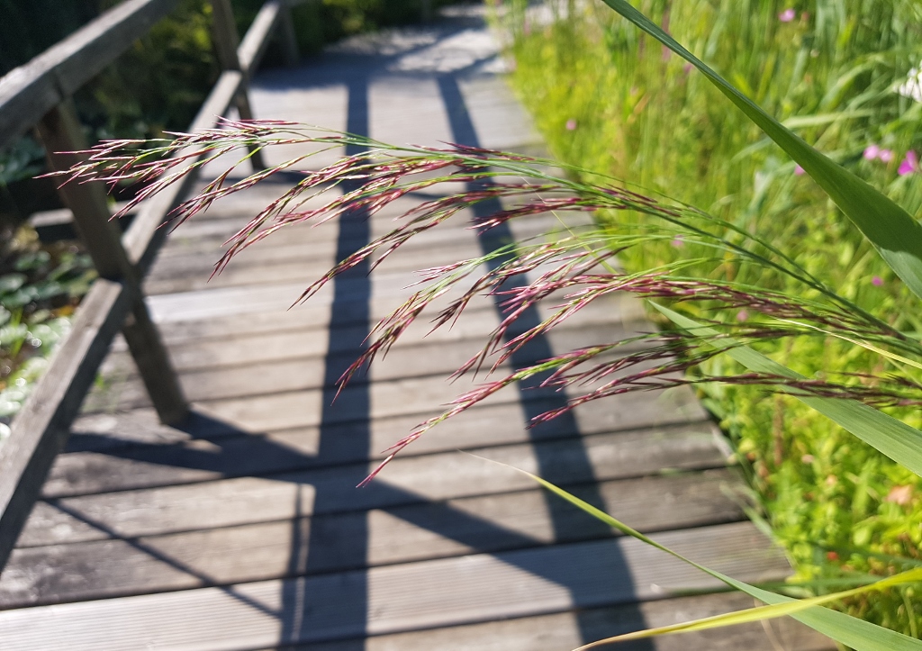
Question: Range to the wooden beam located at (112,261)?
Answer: 1.69 m.

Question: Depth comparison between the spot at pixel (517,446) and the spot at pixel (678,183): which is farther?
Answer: The spot at pixel (678,183).

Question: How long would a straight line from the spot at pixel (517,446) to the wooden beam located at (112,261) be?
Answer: 1.00 m.

